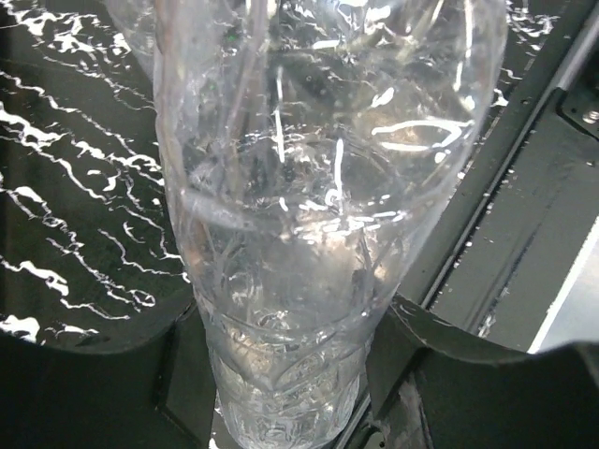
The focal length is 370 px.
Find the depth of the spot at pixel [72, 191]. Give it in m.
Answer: About 0.361 m from the camera.
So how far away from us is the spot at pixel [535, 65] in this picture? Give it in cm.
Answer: Maybe 43.4 cm.
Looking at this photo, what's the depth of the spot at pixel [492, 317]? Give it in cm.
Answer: That's 39.7 cm.
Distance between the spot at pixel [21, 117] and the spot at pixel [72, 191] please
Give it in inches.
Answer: It comes to 3.6 in.
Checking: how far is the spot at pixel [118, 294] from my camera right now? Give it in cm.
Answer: Roughly 35.8 cm.
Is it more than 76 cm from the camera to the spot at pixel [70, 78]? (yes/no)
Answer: No
